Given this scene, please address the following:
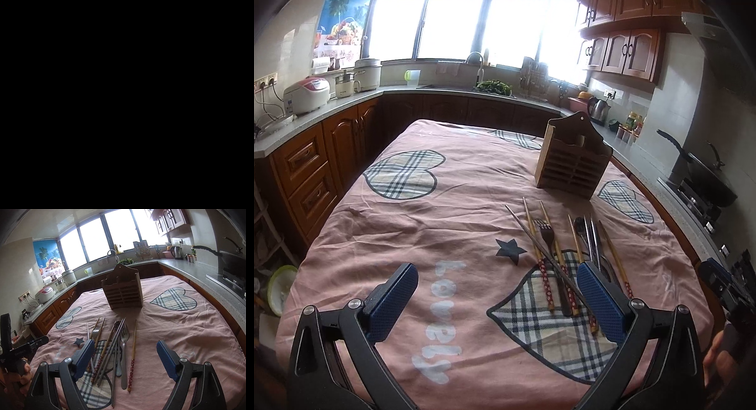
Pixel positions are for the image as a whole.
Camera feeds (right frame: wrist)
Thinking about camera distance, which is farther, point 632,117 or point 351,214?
point 632,117

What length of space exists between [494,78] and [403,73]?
96.7 centimetres

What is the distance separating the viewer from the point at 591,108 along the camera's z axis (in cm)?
139.2

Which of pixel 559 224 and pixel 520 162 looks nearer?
pixel 559 224

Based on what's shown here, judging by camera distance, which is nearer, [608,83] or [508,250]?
[508,250]

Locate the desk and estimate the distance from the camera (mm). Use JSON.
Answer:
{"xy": [385, 252], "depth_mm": 221}

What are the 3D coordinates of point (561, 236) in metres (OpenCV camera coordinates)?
(0.110, 0.049, 0.308)

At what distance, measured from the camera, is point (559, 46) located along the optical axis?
60.36 inches

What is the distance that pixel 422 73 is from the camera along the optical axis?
4.982 ft

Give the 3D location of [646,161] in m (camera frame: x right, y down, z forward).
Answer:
(0.809, -0.244, 0.787)

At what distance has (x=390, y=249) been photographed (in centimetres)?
22.7

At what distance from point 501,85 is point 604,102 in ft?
2.979

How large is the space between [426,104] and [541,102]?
993 millimetres

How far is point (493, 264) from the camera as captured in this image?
24.3 cm

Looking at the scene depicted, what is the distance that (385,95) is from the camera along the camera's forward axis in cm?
116.5

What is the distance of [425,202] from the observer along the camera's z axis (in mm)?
307

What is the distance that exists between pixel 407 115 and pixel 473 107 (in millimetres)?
531

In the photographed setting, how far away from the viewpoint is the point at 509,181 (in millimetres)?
417
